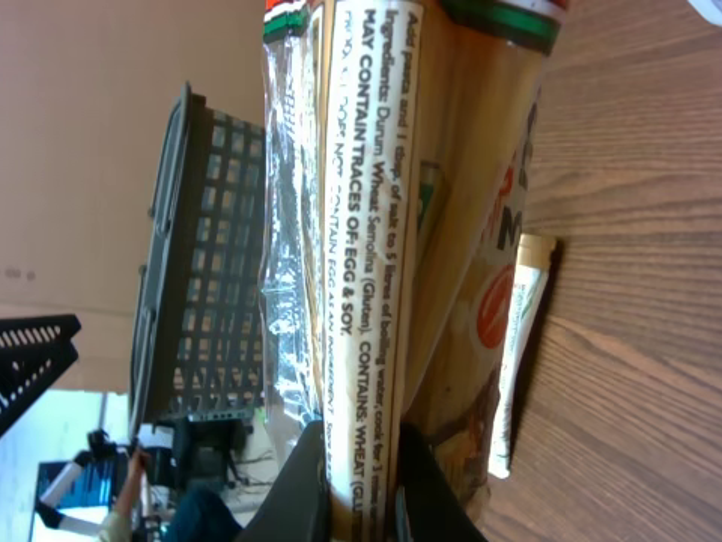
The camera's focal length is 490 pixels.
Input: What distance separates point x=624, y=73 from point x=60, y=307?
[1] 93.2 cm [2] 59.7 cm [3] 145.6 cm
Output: 1
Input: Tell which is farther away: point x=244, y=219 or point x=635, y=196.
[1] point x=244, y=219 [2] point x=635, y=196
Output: 1
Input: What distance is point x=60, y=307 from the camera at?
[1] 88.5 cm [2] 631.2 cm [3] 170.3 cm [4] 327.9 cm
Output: 1
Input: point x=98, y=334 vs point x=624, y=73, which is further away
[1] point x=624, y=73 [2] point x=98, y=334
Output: 2
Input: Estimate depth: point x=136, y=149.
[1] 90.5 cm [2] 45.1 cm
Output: 1
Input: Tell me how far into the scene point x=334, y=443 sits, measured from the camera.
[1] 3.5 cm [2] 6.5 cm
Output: 2
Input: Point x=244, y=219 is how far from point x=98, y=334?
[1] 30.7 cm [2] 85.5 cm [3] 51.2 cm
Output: 3
